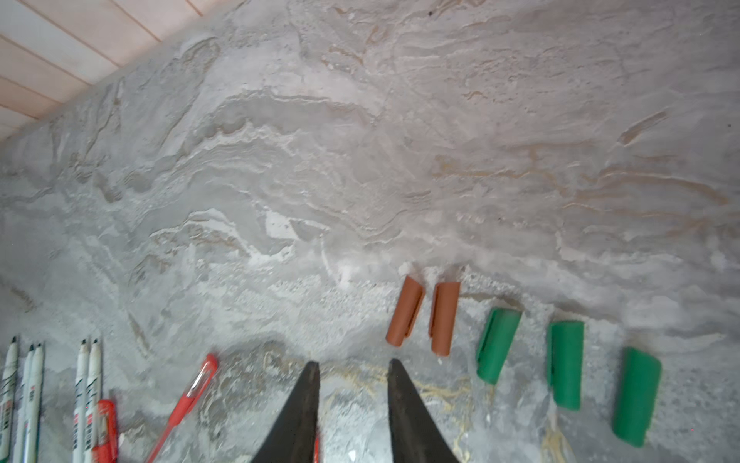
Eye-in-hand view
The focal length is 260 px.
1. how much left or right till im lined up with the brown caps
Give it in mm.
Right: 54 mm
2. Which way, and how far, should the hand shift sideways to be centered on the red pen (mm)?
Left: 147 mm
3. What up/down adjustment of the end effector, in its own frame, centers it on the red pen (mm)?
Down: 133 mm
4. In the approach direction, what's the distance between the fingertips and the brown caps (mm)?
57 mm
